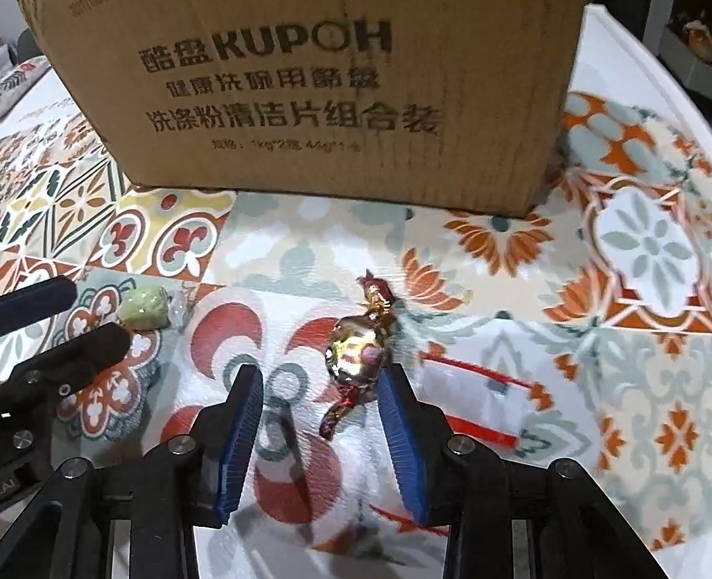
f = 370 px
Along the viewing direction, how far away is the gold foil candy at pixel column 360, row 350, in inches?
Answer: It's roughly 5.1 inches from the lens.
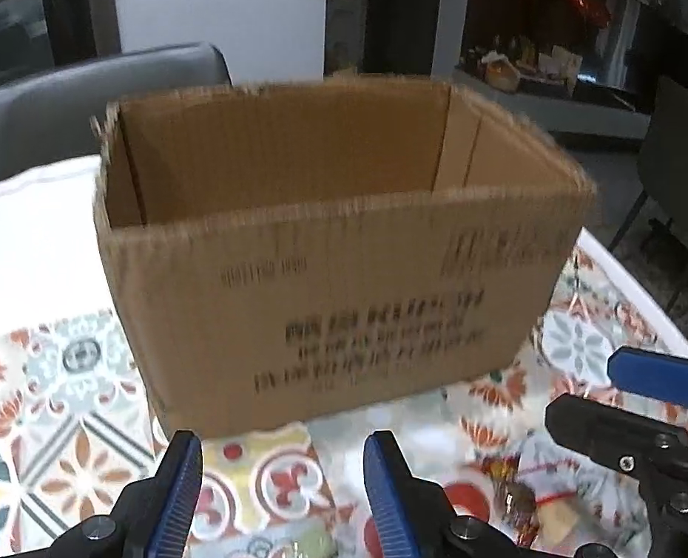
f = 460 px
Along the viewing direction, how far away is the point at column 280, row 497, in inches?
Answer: It's roughly 8.8 inches from the lens.
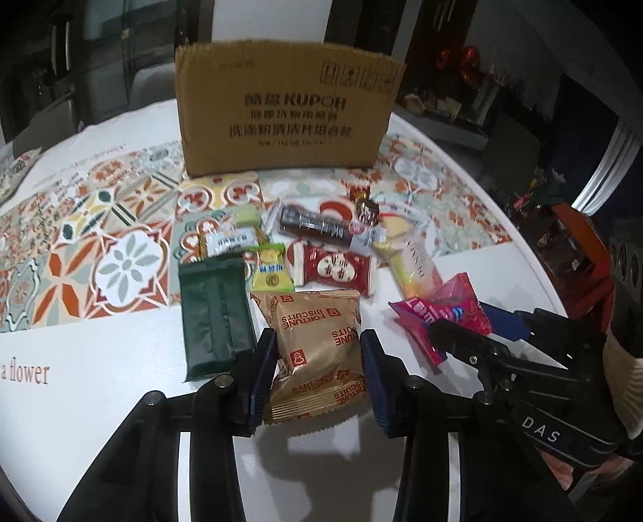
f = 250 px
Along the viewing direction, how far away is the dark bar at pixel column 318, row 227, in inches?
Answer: It's roughly 8.0 inches from the lens.
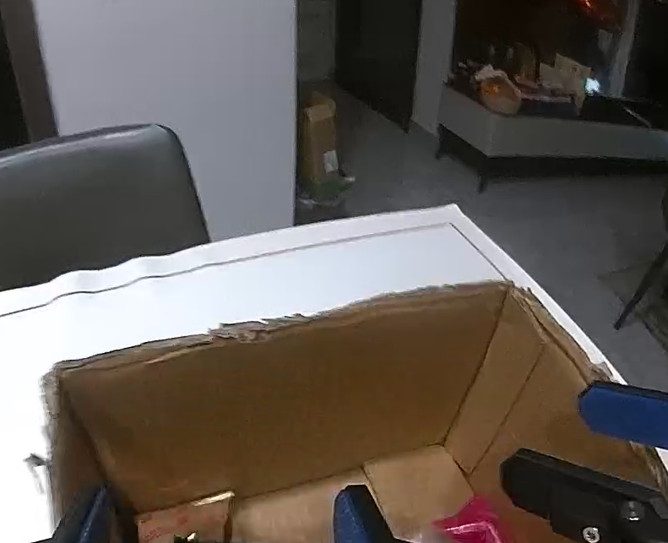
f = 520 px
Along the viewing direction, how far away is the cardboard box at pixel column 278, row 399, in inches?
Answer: It's roughly 9.7 inches from the lens.
